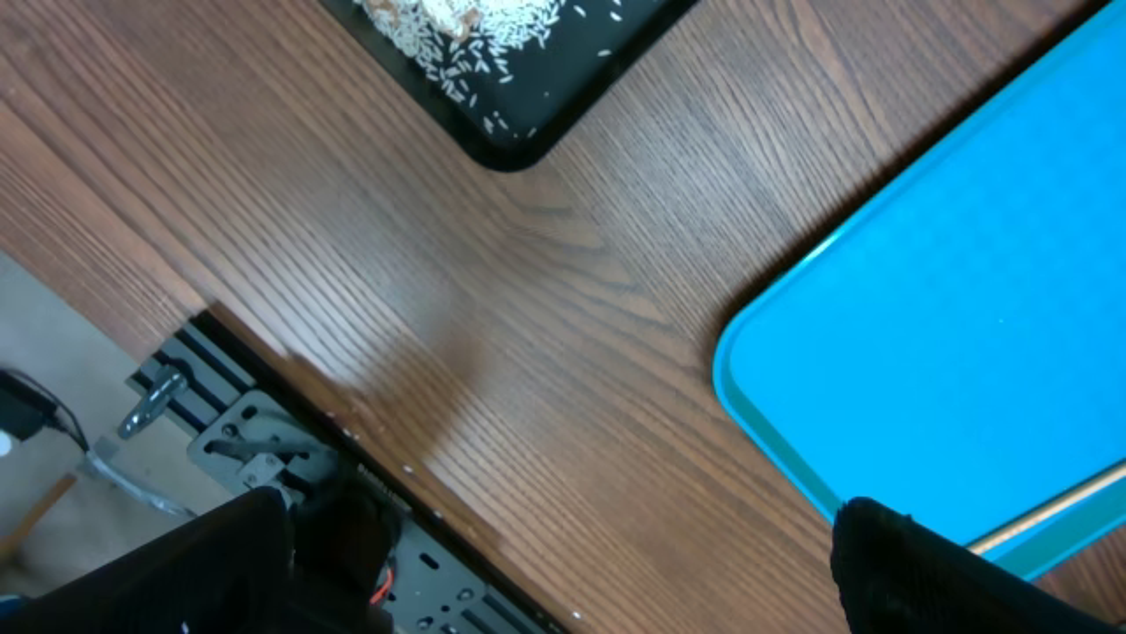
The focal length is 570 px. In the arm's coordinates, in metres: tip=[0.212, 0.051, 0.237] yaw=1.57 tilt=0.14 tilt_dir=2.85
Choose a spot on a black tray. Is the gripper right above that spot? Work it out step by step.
Black tray: at (560, 71)
Where the gripper would land: (546, 241)
Offset right in the picture: about 0.007 m
Offset up in the picture: about 0.090 m
Picture right, in the arm's axes = (cos(yaw), sin(yaw)) = (cos(1.57), sin(1.57)) = (0.001, 1.000)
Picture up, in the arm's axes = (-sin(yaw), cos(yaw)) = (-1.000, 0.001)
Move = offset right * picture right + offset up * picture up = 0.007 * (0.001, 1.000) + 0.090 * (-1.000, 0.001) = (-0.090, 0.007) m
Target = tip + move = (0.212, 0.051) + (-0.090, 0.007) = (0.122, 0.058) m
Distance to move = sqrt((-0.090)^2 + 0.007^2) = 0.090 m
Lined up (within 0.02 m)? 0.090 >= 0.02, so no
